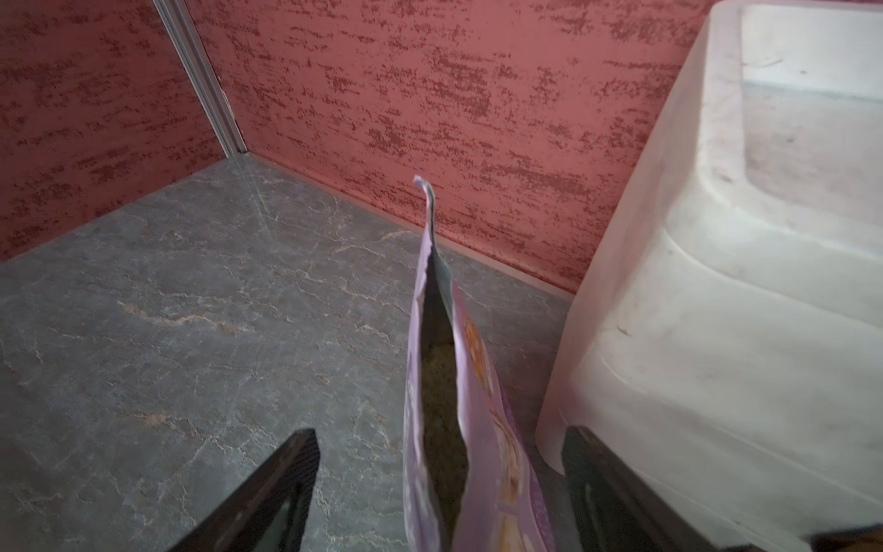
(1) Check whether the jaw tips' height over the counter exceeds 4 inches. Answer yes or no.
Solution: yes
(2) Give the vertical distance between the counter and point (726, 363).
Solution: 7.5 inches
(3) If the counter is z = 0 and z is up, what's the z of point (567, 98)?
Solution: 8.0 inches
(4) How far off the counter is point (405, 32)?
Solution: 9.1 inches
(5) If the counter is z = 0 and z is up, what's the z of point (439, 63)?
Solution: 8.2 inches
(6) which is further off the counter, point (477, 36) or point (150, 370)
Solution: point (477, 36)
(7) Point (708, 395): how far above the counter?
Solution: 6.7 inches
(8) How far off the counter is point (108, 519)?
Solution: 0.0 inches
